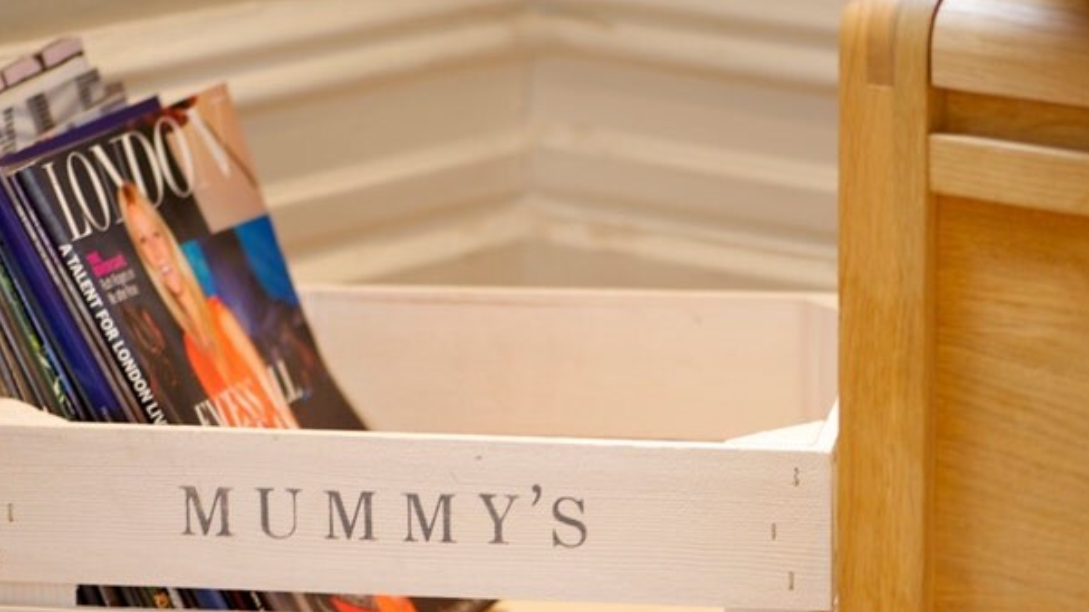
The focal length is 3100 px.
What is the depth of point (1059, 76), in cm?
127.6
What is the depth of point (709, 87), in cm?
200.0
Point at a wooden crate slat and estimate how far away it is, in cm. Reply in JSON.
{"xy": [395, 493], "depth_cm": 146.1}
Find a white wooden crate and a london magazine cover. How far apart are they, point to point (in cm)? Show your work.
White wooden crate: at (533, 522), depth ≈ 145.3 cm
London magazine cover: at (191, 285), depth ≈ 162.4 cm
Gap across the image ≈ 21.4 cm
Depth gap = 162.4 − 145.3 = 17.1 cm
Distance = √(gap across the image² + depth gap²) = √(21.4² + 17.1²) = 27.4 cm
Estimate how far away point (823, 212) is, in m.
1.963
